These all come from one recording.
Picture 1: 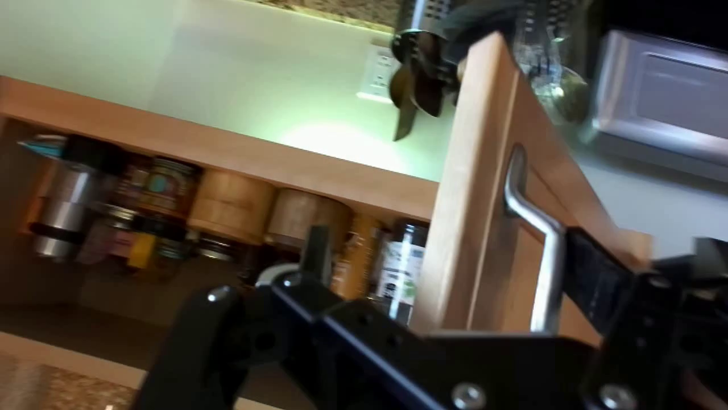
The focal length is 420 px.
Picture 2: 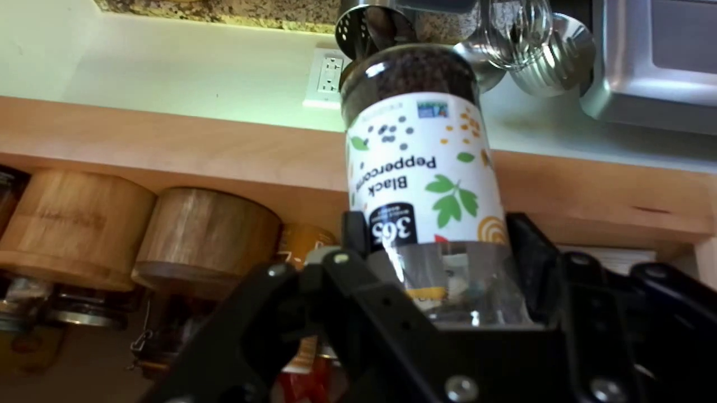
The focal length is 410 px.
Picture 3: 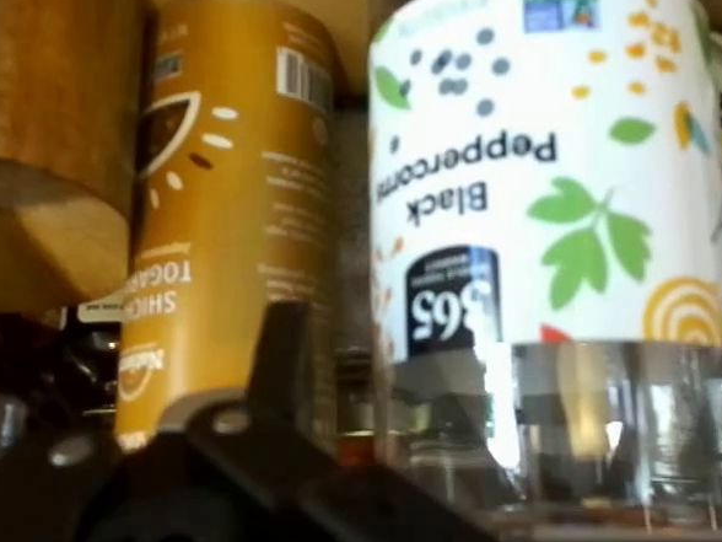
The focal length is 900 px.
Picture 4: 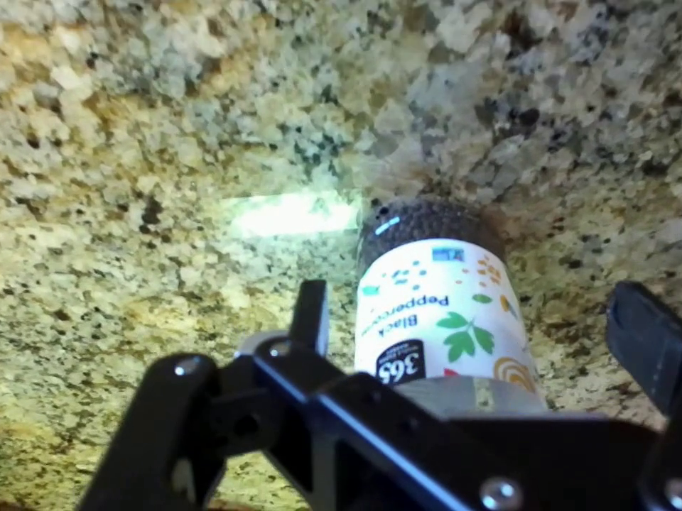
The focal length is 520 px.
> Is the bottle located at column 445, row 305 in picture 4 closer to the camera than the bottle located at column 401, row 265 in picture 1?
Yep
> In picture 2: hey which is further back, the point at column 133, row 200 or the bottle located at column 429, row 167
point at column 133, row 200
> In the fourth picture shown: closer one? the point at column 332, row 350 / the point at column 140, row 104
point at column 140, row 104
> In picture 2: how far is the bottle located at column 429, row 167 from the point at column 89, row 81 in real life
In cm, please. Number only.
71.1
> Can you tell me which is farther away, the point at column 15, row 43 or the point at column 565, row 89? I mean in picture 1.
point at column 565, row 89
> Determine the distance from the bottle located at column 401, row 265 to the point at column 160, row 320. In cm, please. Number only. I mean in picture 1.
44.1
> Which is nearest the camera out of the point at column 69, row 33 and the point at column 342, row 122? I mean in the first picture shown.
point at column 69, row 33
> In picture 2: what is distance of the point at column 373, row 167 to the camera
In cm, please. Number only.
15.8
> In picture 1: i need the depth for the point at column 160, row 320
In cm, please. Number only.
68.2
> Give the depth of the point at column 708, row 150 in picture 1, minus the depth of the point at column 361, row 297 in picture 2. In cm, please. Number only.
53.1
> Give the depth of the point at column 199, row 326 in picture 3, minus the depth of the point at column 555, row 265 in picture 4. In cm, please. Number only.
-5.9
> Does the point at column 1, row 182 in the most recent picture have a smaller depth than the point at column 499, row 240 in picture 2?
Nope
